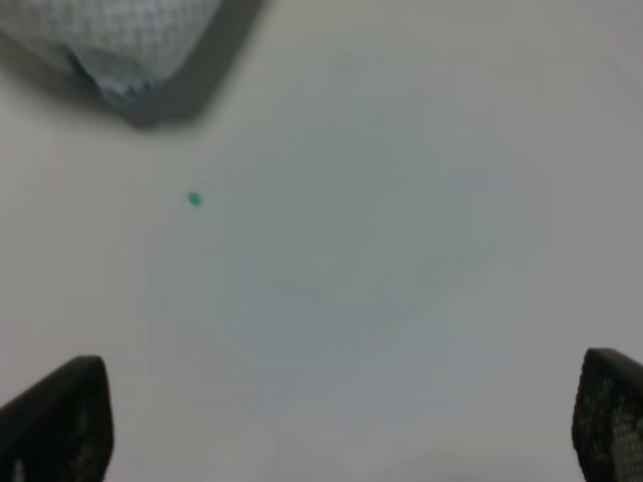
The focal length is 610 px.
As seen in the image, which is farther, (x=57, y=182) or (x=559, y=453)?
(x=559, y=453)

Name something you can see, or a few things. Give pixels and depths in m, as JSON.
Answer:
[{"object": "towel", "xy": [112, 41], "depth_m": 0.276}]

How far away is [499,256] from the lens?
38.8cm

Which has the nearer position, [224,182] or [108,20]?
[108,20]

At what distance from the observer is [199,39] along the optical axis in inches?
13.00

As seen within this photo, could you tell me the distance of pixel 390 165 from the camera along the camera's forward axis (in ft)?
1.198

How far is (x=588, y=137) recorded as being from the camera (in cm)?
40.5

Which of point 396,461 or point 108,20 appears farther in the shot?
point 396,461

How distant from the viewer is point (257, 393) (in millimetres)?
348

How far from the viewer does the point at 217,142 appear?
33.6cm

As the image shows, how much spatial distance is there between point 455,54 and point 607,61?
11.1cm

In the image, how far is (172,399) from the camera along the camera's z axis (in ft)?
1.098

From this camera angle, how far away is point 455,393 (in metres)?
0.382

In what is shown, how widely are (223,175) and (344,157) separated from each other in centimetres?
7.1

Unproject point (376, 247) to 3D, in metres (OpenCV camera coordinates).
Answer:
(0.031, 0.003, 0.364)

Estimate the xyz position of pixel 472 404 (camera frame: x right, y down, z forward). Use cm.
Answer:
(9.3, 10.1, 38.6)

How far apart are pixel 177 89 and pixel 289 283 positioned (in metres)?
0.123

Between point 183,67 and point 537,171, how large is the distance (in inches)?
8.91
